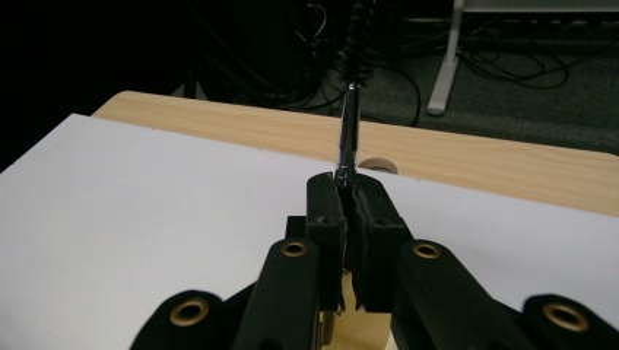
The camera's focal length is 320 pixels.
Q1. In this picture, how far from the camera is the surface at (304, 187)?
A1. about 35.5 centimetres

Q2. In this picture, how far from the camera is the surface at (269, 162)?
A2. about 38.9 centimetres

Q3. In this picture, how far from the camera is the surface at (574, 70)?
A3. about 127.6 centimetres

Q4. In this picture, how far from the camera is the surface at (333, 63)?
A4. about 160.8 centimetres

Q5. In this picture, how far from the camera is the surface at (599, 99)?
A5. about 116.3 centimetres

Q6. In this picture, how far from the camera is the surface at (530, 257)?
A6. about 26.2 centimetres

